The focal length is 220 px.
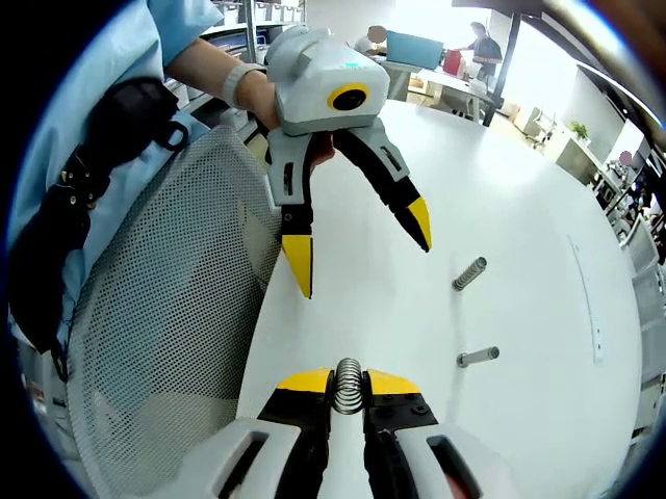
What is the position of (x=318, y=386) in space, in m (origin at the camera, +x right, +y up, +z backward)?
(-0.010, -0.053, -0.085)

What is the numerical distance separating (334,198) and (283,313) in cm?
17.3

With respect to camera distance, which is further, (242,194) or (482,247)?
(482,247)

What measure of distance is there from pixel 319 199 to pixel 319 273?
0.384 feet

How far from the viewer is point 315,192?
1.006 ft

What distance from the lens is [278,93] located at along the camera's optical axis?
0.374ft

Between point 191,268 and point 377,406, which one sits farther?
point 191,268

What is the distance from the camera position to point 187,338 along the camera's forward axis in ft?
0.585

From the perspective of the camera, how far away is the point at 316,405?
2.75 inches

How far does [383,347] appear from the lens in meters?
0.206

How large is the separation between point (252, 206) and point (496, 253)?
343 mm

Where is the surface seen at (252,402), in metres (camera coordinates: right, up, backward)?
(-0.088, -0.136, -0.173)

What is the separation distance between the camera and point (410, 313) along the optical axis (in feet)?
0.735

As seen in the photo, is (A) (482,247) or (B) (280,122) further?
(A) (482,247)

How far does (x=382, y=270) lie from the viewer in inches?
9.77

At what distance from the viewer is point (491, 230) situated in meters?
0.287

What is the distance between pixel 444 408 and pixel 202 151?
36.7cm
